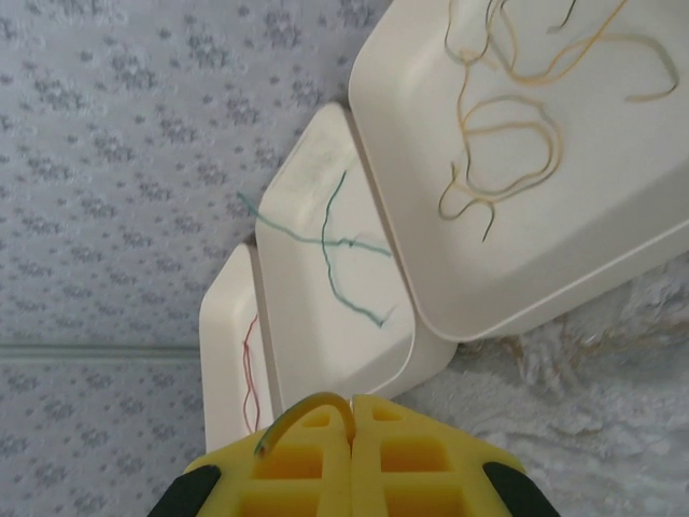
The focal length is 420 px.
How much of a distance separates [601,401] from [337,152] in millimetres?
446

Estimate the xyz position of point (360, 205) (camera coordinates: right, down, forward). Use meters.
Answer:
(0.019, -0.073, 0.572)

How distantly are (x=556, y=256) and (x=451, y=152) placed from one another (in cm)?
16.6

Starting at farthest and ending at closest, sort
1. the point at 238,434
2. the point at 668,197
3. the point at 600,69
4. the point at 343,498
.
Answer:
the point at 238,434 → the point at 600,69 → the point at 668,197 → the point at 343,498

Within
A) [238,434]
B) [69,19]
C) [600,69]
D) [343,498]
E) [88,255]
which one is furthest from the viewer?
[238,434]

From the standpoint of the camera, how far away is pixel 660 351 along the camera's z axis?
278mm

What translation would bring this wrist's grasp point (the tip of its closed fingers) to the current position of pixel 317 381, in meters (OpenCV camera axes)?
(-0.040, 0.129, 0.469)

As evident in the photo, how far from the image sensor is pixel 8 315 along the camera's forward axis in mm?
756

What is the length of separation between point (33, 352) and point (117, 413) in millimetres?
205

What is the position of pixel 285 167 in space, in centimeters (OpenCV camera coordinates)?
(-8.9, -13.5, 61.9)

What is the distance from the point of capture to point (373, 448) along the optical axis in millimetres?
69

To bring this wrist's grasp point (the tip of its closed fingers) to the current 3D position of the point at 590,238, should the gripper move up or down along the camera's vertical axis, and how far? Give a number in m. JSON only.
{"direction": "up", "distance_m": 0.051}

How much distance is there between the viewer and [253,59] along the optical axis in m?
0.49

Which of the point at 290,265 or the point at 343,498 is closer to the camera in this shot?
the point at 343,498

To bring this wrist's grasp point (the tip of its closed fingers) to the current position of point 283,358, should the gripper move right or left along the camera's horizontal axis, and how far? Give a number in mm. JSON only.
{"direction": "left", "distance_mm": 84}

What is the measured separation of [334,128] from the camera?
22.52 inches

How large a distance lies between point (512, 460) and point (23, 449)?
3.177ft

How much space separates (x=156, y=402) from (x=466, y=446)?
3.279 feet

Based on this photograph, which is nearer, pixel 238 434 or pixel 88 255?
pixel 88 255

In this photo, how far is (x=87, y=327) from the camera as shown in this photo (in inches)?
33.55

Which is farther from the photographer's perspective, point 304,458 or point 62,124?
point 62,124

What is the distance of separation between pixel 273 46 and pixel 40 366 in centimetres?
79.0

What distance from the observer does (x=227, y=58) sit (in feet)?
1.58

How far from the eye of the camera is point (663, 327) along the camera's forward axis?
0.28 m

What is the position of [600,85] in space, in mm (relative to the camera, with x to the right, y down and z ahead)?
(202, -138, 330)

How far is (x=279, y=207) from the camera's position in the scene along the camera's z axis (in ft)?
2.20

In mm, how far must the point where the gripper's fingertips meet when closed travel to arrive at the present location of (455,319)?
281
